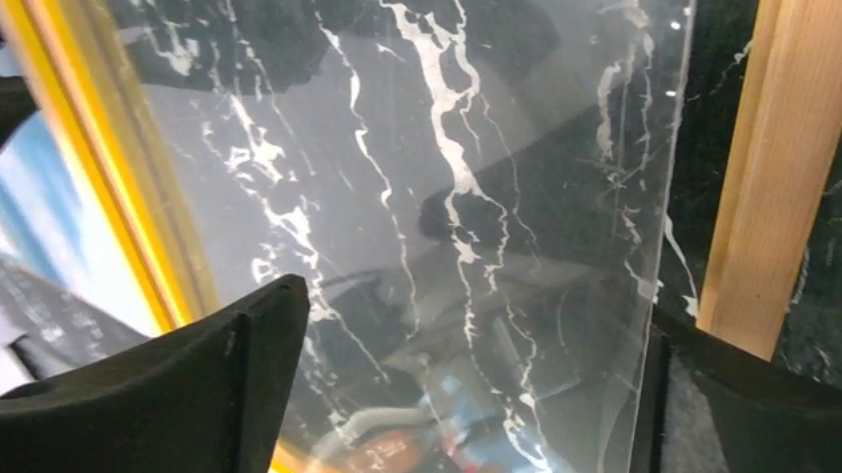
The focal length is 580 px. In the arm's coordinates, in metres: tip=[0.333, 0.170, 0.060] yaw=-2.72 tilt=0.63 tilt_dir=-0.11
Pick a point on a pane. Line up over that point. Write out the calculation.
Pane: pixel (409, 55)
Where the gripper would land: (526, 211)
Offset right in the picture ~ -0.041 m
Offset up in the picture ~ 0.043 m
Picture right, in the arm's axes = (cos(yaw), sin(yaw)) = (cos(-2.72), sin(-2.72)) = (-0.912, -0.409)
Picture up, in the arm's axes = (-sin(yaw), cos(yaw)) = (0.409, -0.912)
Move = offset right * picture right + offset up * picture up = -0.041 * (-0.912, -0.409) + 0.043 * (0.409, -0.912) = (0.055, -0.022) m
Goal = tip + move = (0.333, 0.170) + (0.055, -0.022) = (0.388, 0.148) m
Distance to move = sqrt(0.055**2 + (-0.022)**2) = 0.059 m
Lined up already (within 0.02 m)? 0.059 >= 0.02, so no
